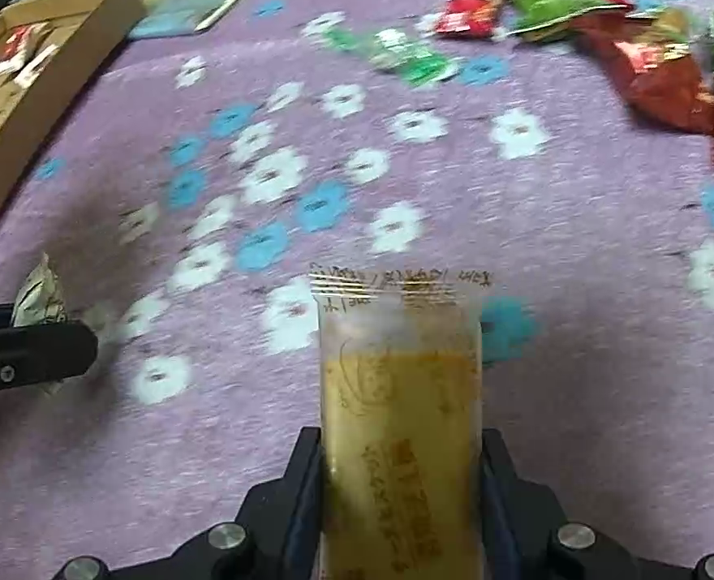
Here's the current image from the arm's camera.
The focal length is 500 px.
**How far does pixel [233, 459] sit from pixel [355, 161], in centimetres?**
12 cm

**How far does pixel [328, 225] sit from pixel [589, 319], in centimetres?**
10 cm

**How far does pixel [144, 533] sit from pixel [399, 191], in centimetres?**
15 cm

**If I'm looking through this camera, how far away is pixel [144, 533], in centimetres?**
14 cm

**Identify the one closer to the camera: pixel [355, 161] or pixel [233, 459].**
Pixel [233, 459]

**What is the distance between the camera and pixel [328, 225], in centimetres?**
18 cm

**I'm trying to figure out if pixel [589, 319] or pixel [399, 191] is closer to the camera. Which?**
Pixel [589, 319]

